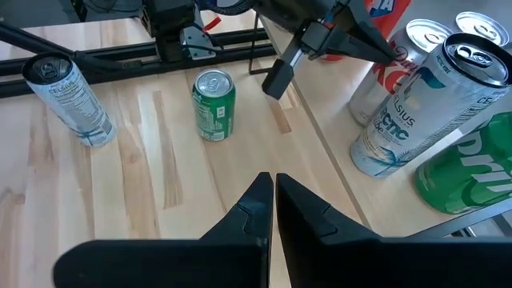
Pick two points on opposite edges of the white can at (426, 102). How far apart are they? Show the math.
Physical size ≈ 5.5 cm
Edge pixels: (407, 80), (451, 131)
Apparent size = √((451 − 407)² + (131 − 80)²) = 67 px
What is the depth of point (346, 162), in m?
0.308
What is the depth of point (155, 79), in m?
0.522
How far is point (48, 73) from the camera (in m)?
0.314
